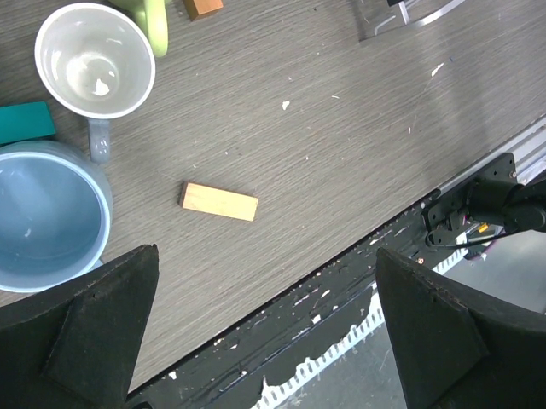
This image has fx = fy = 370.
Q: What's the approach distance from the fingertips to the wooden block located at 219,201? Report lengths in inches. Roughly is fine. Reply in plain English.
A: Along where the gripper points, the separation between its tips and the wooden block located at 219,201 is 6 inches.
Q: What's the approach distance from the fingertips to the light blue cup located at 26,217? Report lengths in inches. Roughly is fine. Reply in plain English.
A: Along where the gripper points, the separation between its tips and the light blue cup located at 26,217 is 4 inches.
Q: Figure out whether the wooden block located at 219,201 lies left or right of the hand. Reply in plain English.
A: With the gripper as reference, the wooden block located at 219,201 sits to the left.
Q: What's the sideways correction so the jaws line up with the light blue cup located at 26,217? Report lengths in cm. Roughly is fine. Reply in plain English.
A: Measured sideways from the fingers, the position of the light blue cup located at 26,217 is 19 centimeters to the left.
